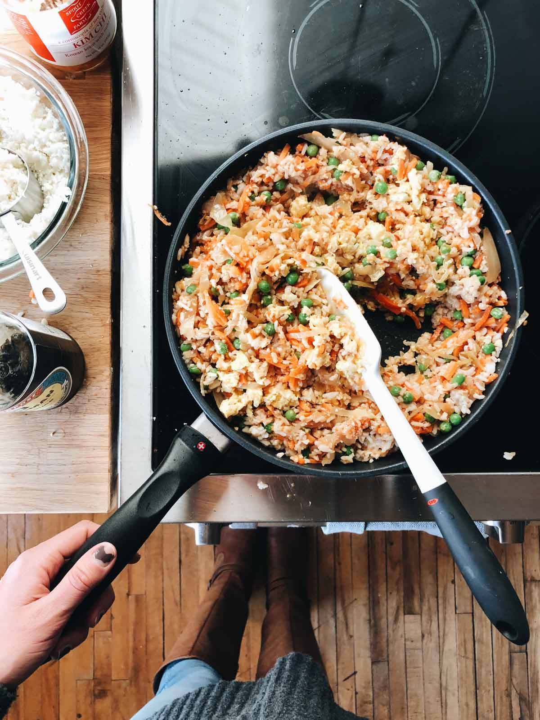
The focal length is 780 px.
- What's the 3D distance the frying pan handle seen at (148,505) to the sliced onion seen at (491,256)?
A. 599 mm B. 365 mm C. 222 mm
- B
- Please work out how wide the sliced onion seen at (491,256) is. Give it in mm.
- 12 mm
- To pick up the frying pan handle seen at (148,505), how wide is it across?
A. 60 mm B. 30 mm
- B
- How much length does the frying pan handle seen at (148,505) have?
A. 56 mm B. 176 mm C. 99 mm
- B
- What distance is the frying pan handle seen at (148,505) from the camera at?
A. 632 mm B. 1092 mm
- A
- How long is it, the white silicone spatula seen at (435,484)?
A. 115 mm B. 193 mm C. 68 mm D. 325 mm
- D
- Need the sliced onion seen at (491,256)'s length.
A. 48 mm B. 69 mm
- A
